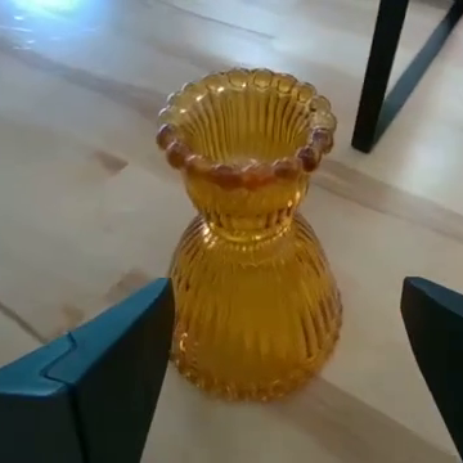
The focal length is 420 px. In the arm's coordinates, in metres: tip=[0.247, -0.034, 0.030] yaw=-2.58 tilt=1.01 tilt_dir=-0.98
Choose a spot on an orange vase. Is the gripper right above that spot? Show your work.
Orange vase: pixel (248, 120)
Where the gripper would land: (296, 347)
Error right in the image ≈ -0.012 m
Error up in the image ≈ 0.039 m
Image right, in the arm's axes = (cos(yaw), sin(yaw)) = (cos(-2.58), sin(-2.58)) = (-0.846, -0.533)
Image up, in the arm's axes = (-sin(yaw), cos(yaw)) = (0.533, -0.846)
Move = error right * image right + error up * image up = -0.012 * (-0.846, -0.533) + 0.039 * (0.533, -0.846) = (0.031, -0.027) m
Target = tip + move = (0.247, -0.034) + (0.031, -0.027) = (0.278, -0.061) m
Distance to move = sqrt(0.031^2 + (-0.027)^2) = 0.041 m
Lined up (within 0.02 m)? 0.041 >= 0.02, so no
